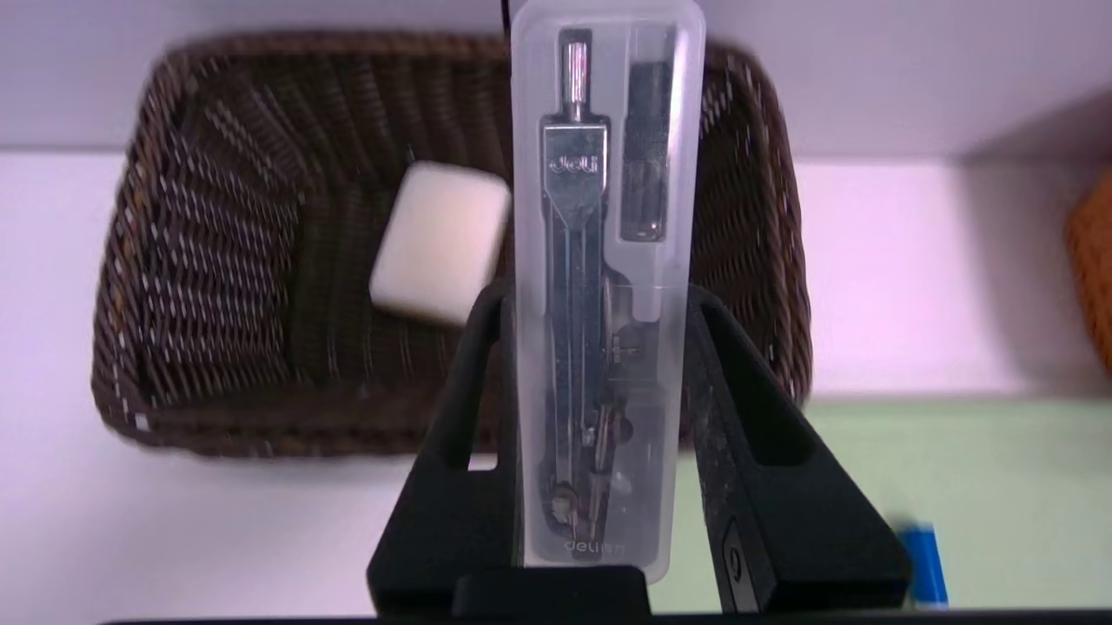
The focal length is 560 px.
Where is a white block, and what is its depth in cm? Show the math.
Pixel: (441, 240)
Endpoints: (419, 317), (465, 169)
Size in pixels = sqrt((465 - 419)^2 + (317 - 169)^2) = 155 px
Physical size ≈ 9.0 cm
Distance from the camera = focal length * physical size / size in pixels = 560 * 9.0 / 155 = 32.5 cm
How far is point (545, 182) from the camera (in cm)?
13.1
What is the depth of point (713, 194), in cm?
29.6
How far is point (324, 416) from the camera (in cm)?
23.7
